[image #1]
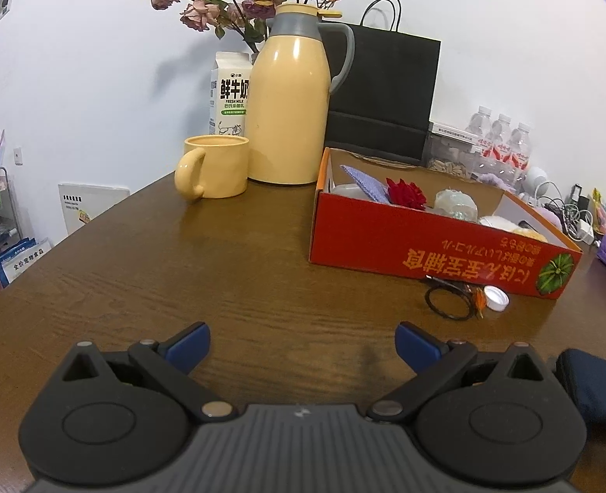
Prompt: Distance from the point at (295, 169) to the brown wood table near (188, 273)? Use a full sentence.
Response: A straight line from the brown wood table near (188, 273) to the point at (295, 169) would be 27.9 cm long.

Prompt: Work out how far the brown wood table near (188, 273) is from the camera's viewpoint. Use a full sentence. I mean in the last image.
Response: The distance between the lens and the brown wood table near (188, 273) is 24.0 cm.

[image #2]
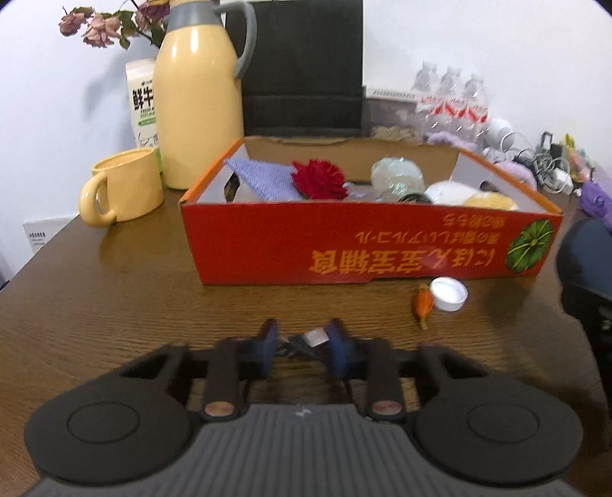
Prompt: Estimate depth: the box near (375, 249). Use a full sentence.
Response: The camera is separated from the box near (375, 249) by 19.7 cm.

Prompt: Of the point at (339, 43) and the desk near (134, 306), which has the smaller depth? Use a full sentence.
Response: Comparing the point at (339, 43) with the desk near (134, 306), the nearer to the camera is the desk near (134, 306).

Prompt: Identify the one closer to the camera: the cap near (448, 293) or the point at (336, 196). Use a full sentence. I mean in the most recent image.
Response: Between the cap near (448, 293) and the point at (336, 196), the one more in the foreground is the cap near (448, 293).

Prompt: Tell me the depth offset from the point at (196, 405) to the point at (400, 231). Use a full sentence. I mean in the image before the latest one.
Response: The camera's distance to the point at (400, 231) is greater than its distance to the point at (196, 405) by 18.3 cm.

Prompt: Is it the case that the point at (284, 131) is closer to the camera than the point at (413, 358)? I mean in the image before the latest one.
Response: nope

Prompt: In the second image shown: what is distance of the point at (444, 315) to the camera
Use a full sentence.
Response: The depth at the point at (444, 315) is 19.0 cm.

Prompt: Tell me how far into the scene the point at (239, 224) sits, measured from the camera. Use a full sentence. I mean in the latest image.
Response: The camera is separated from the point at (239, 224) by 18.4 cm.

